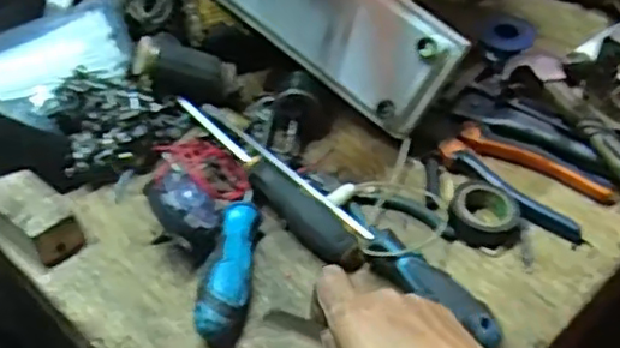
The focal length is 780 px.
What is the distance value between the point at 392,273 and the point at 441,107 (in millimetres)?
178

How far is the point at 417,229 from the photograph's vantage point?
1.969 ft

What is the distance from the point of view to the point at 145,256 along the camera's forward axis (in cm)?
58.6

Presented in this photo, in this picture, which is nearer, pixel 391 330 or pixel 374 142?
pixel 391 330

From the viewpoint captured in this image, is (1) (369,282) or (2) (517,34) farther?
(2) (517,34)

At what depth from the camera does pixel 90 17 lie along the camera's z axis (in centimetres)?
68.0

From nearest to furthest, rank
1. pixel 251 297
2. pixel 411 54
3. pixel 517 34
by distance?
pixel 251 297, pixel 411 54, pixel 517 34

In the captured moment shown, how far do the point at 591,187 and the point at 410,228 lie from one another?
6.06 inches

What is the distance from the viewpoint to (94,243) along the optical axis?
58.7 centimetres

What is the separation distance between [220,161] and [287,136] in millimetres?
61

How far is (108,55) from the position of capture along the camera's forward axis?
0.666 m

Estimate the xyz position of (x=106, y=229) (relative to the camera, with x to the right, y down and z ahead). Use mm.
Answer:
(-158, 43, 598)

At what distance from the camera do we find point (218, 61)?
666 millimetres

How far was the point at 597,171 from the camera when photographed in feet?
2.089

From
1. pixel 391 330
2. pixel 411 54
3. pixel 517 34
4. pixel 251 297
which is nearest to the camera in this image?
pixel 391 330

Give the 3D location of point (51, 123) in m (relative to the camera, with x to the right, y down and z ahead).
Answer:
(-0.218, -0.043, 0.647)

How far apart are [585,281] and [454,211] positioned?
0.351 feet

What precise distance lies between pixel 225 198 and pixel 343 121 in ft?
0.452

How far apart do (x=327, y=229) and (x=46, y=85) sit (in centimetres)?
27.5

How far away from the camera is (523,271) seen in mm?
577

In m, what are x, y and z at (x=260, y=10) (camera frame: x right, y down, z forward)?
(-0.044, -0.145, 0.687)

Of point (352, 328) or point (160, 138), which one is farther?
point (160, 138)

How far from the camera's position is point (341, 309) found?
17.94 inches
